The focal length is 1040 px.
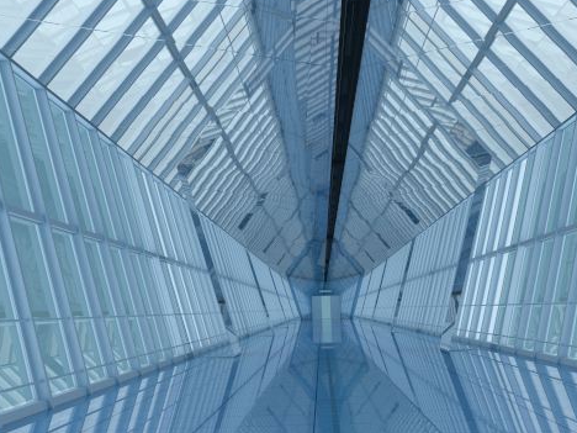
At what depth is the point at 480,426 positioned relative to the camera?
9265 millimetres

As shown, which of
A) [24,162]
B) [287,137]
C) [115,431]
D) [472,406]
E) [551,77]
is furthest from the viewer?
[287,137]

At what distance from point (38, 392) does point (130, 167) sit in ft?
41.7

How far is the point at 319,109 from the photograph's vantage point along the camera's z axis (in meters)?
14.6

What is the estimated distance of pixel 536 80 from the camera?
51.0 ft

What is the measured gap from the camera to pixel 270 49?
37.7 ft

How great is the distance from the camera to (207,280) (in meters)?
24.9

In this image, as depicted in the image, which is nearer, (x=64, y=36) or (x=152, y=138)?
(x=64, y=36)

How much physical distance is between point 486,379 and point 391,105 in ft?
12.6

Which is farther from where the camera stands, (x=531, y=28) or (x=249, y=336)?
(x=249, y=336)

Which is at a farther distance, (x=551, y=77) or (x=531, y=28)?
(x=551, y=77)

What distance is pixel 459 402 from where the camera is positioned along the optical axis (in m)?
11.5

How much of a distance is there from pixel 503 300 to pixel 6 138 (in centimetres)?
1910

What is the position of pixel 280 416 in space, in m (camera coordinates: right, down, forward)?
(-0.08, 1.83, 10.63)

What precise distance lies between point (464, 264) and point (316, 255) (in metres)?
32.2

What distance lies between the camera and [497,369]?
1699 centimetres

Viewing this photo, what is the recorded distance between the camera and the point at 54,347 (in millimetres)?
25904

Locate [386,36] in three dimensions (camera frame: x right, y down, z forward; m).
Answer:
(1.01, -1.83, 10.62)

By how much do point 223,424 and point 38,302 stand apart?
1707 centimetres

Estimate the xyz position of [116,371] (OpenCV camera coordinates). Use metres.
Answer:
(-2.53, 2.19, 16.29)

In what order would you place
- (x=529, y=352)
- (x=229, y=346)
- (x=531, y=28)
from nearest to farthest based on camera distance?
1. (x=531, y=28)
2. (x=529, y=352)
3. (x=229, y=346)

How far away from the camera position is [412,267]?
144 ft

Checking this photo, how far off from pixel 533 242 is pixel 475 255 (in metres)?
2.23
